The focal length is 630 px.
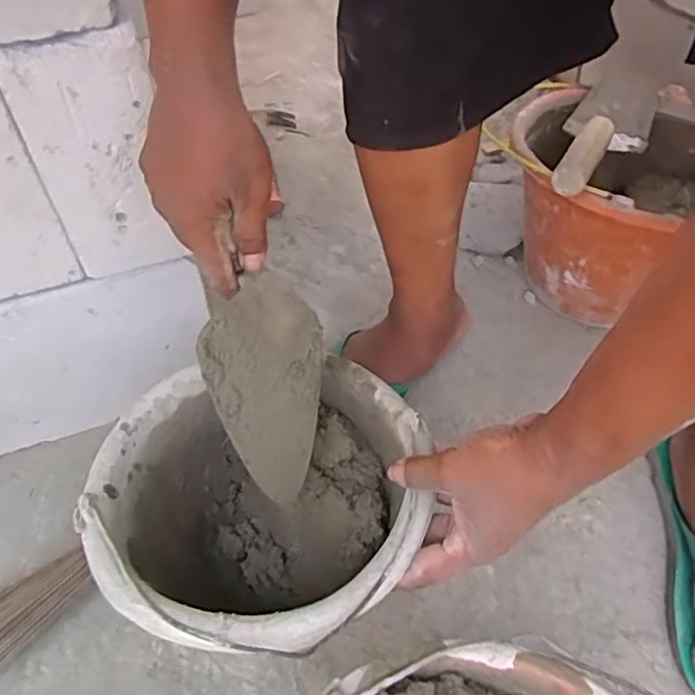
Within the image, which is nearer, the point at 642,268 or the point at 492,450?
the point at 492,450

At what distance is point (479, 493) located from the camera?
0.39 m

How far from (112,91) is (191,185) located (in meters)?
0.11

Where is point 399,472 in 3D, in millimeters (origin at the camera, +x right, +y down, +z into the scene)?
(38, 91, 455)

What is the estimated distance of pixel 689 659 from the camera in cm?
52.1

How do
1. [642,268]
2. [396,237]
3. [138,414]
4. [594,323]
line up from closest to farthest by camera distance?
1. [138,414]
2. [396,237]
3. [642,268]
4. [594,323]

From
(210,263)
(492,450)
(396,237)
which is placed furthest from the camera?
(396,237)

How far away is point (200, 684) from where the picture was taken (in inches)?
20.93

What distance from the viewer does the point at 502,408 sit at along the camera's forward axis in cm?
67.7

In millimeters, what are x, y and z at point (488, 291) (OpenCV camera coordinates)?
(190, -75, 843)

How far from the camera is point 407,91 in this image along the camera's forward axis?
1.522ft

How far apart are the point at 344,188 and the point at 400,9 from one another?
579 millimetres

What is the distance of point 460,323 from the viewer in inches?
29.09

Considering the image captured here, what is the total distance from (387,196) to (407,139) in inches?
2.59

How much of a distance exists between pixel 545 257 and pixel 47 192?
0.52 metres

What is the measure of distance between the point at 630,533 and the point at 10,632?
56.7 centimetres

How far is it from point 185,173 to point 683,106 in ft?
2.11

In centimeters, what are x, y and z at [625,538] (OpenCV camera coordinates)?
(26.7, 18.3, 60.1)

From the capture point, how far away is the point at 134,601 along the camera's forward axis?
0.40 metres

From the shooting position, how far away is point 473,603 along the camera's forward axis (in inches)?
22.45

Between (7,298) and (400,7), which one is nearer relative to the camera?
(400,7)

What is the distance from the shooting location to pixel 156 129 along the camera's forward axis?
1.399 feet

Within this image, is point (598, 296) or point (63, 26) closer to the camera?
point (63, 26)
